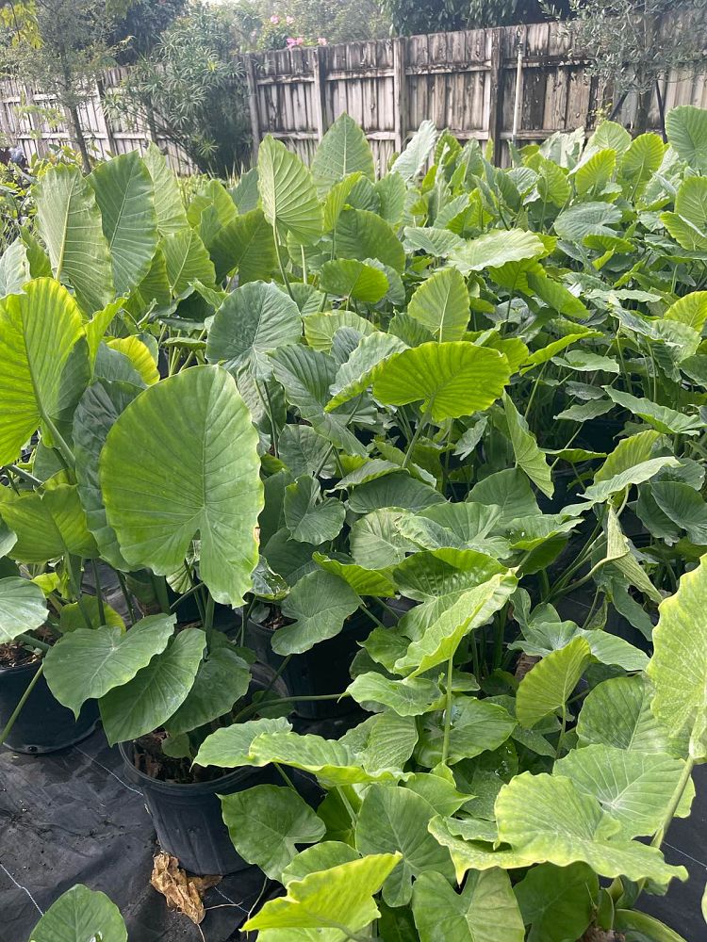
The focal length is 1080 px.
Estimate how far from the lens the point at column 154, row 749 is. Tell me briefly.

About 2.09 m from the camera.

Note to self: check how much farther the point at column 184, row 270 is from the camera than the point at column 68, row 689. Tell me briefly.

I'd say 0.85 m.

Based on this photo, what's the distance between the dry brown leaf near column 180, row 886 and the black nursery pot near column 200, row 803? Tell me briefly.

It comes to 0.20 m.

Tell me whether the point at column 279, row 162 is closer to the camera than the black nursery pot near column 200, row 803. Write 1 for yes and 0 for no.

0

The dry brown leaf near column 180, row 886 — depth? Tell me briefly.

Roughly 2.06 m.

